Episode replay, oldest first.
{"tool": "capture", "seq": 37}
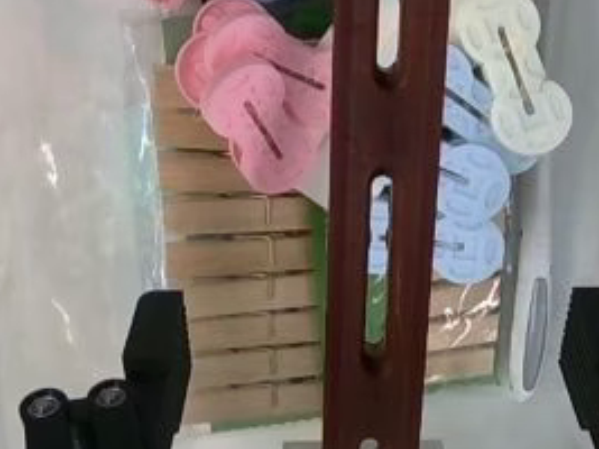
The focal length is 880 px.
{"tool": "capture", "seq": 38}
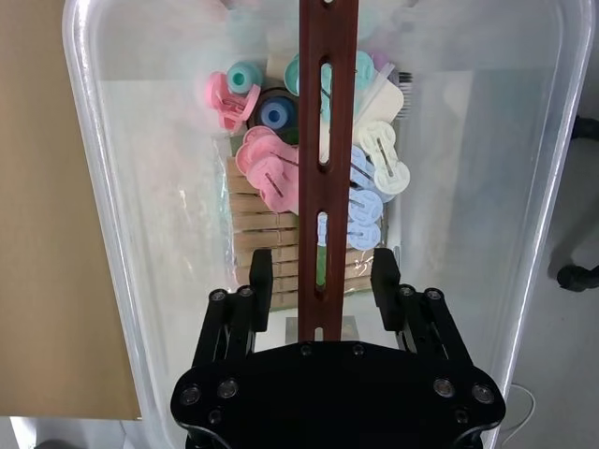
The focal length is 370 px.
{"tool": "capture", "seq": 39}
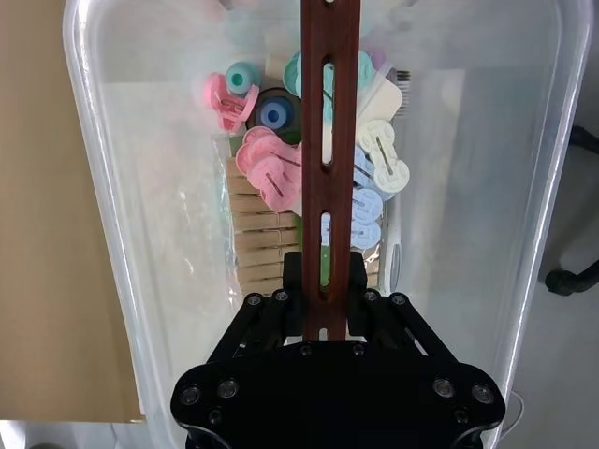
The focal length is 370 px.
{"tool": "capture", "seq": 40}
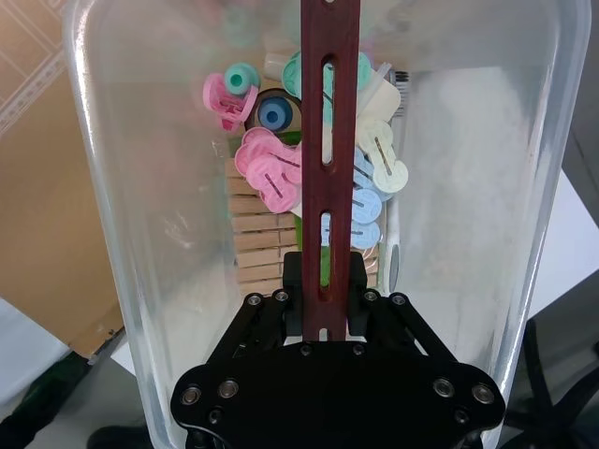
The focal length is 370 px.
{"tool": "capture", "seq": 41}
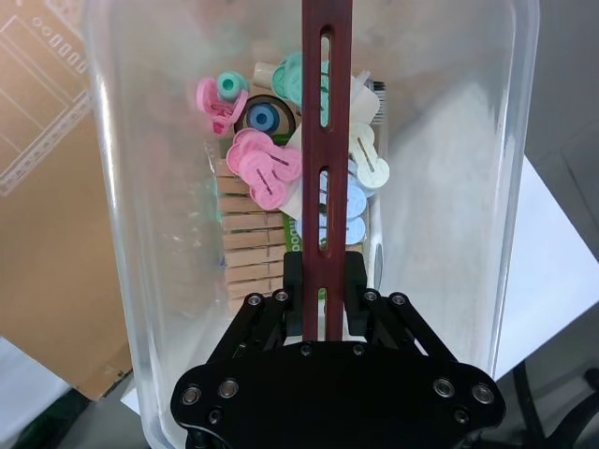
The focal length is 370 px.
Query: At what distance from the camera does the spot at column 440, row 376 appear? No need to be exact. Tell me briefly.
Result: Close to 111 mm.
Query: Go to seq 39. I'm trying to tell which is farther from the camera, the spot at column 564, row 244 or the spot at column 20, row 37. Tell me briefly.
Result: The spot at column 564, row 244 is deeper.
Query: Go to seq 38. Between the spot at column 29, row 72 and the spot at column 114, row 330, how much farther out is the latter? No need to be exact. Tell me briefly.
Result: The spot at column 114, row 330 is farther by 100 mm.
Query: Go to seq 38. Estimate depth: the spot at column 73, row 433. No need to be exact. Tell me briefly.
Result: The spot at column 73, row 433 sits about 588 mm away.
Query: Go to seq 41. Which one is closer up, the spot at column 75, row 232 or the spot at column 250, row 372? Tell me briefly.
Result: The spot at column 250, row 372 is closer to the camera.
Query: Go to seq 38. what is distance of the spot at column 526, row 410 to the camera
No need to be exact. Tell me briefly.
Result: It's 1162 mm away.
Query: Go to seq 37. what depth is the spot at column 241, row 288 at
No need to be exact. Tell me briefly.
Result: It's 309 mm away.
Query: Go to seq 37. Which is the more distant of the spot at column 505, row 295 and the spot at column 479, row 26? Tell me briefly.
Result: The spot at column 505, row 295, I'd say.
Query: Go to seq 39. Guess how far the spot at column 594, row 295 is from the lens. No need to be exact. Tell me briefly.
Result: Roughly 1024 mm.
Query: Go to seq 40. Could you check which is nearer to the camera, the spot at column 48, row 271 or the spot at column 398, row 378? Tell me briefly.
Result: The spot at column 398, row 378 is nearer.
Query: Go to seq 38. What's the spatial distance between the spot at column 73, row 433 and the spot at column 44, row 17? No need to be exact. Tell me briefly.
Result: My estimate is 603 mm.
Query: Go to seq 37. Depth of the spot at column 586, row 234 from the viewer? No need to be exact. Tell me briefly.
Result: Roughly 341 mm from the viewpoint.
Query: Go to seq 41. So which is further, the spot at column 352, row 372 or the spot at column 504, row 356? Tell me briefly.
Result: I'd go with the spot at column 504, row 356.
